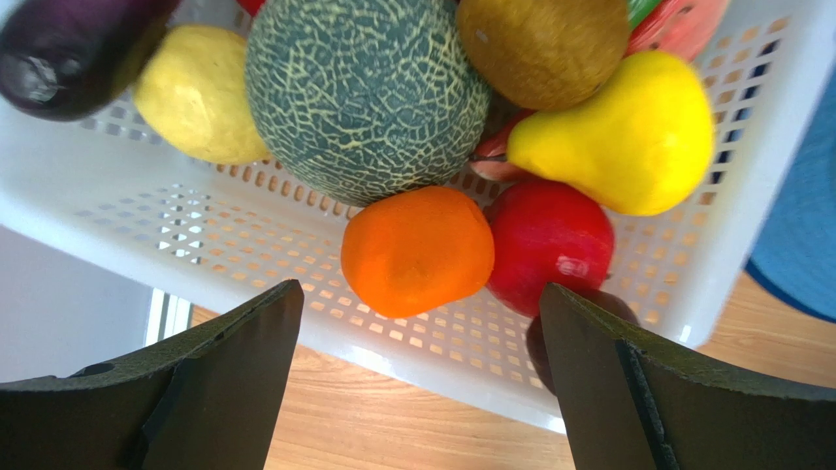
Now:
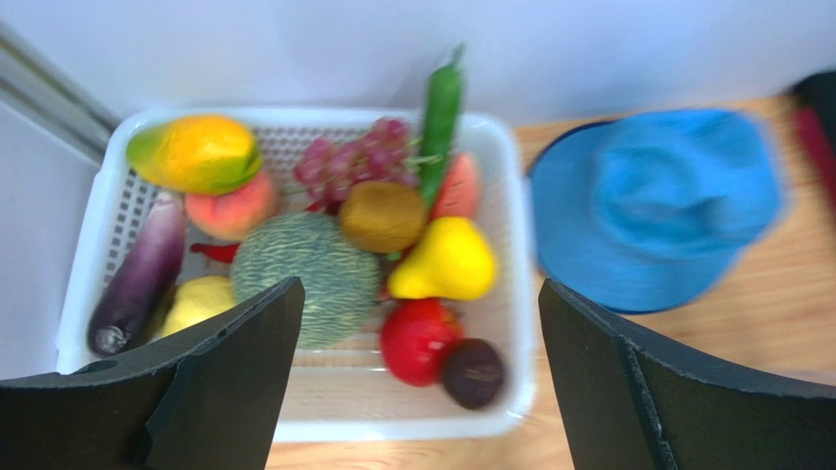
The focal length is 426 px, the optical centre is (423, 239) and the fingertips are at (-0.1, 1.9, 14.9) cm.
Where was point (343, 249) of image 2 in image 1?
[441, 59]
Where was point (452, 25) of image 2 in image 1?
out of view
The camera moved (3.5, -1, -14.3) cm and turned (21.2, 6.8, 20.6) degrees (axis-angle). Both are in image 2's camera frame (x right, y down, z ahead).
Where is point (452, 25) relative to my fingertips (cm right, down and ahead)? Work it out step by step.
In image 1: out of view, so can't triangulate
Estimated depth ~ 33.3 cm
Right of the camera ~ 2.2 cm
Down from the camera ~ -16.9 cm
From the fingertips = (right, down, depth) - fingertips = (2.2, -16.9, 33.3) - (-0.1, 1.9, 14.9) = (2.3, -18.8, 18.4) cm
Would the fingertips close on that exact spot? no
